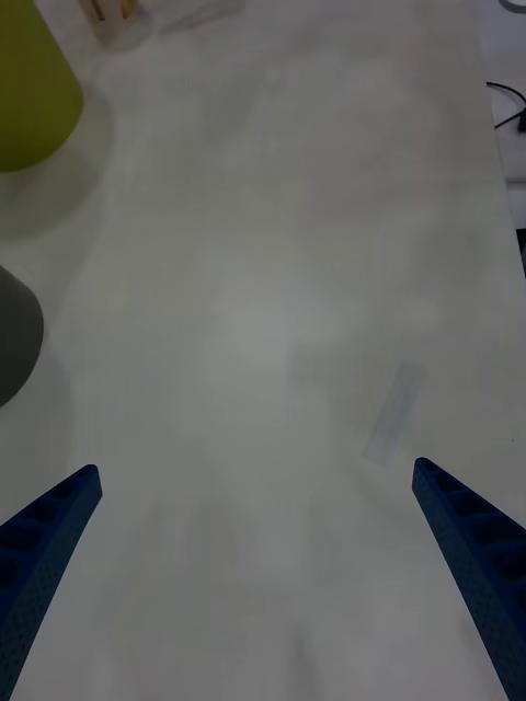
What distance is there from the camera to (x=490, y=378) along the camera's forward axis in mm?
328

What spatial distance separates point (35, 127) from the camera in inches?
18.49

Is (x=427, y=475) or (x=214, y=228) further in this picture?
(x=214, y=228)

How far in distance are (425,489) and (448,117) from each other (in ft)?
1.317

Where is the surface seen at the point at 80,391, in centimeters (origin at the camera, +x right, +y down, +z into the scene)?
(-16.7, 3.6, 39.7)

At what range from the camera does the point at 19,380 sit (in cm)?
40.9

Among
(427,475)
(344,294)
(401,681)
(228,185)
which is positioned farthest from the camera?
(228,185)

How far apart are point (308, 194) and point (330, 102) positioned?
11.4 cm

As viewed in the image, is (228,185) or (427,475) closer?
(427,475)

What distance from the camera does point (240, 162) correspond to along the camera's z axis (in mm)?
445

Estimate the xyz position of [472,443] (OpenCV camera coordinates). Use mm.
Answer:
(155, 66, 315)

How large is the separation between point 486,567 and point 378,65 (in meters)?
0.498

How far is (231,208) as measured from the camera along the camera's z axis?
1.406ft

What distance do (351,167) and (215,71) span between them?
21.8 centimetres

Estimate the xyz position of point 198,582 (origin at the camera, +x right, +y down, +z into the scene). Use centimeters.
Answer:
(-4.7, 17.3, 32.2)

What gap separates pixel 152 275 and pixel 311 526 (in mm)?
269

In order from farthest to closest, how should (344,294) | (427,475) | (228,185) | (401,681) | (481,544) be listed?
(228,185)
(344,294)
(401,681)
(427,475)
(481,544)

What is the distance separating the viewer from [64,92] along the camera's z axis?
484 mm

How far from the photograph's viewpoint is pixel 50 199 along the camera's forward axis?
485 mm

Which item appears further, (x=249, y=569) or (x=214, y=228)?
(x=214, y=228)

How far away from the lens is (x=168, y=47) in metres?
0.525

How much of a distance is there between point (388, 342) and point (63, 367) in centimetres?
30.0

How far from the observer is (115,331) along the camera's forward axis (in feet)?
1.337
